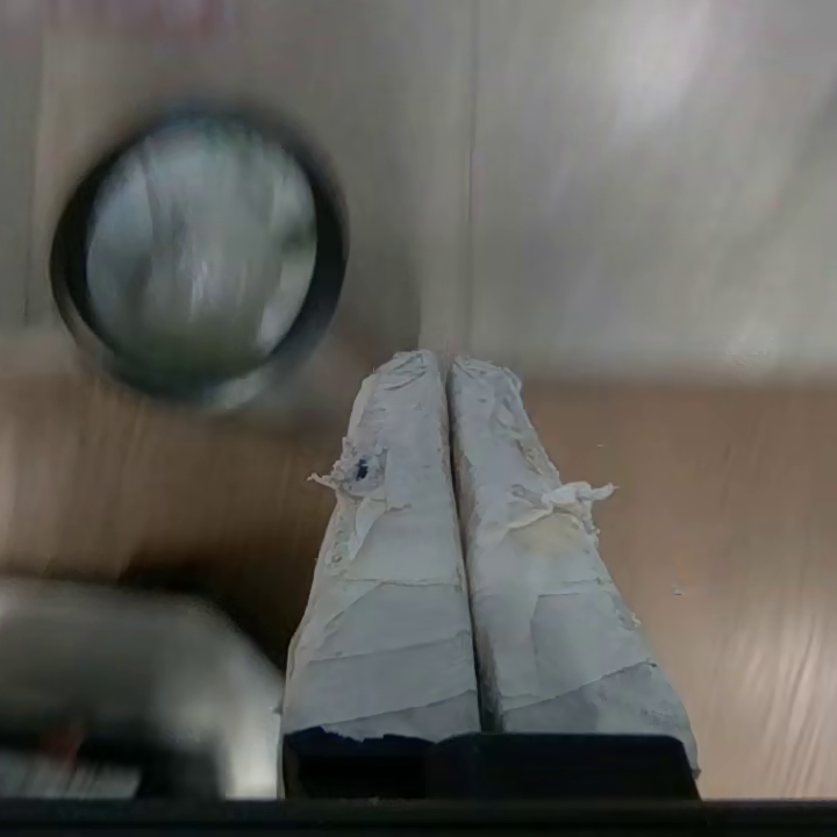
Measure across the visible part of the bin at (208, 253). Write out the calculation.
Real span ≈ 20.8 cm
Opposite edges: (68, 193), (336, 308)
Span in the image = √((336 − 68)² + (308 − 193)²) = 292 px
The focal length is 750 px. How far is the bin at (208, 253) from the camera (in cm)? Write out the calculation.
Depth = focal length × real span / span in the image = 750 × 20.8 / 292 = 53.4 cm
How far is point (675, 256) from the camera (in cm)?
78.4
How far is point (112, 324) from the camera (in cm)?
53.5
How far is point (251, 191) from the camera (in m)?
0.552
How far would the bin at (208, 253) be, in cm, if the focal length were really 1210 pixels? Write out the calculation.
Depth = focal length × real span / span in the image = 1210 × 20.8 / 292 = 86.2 cm
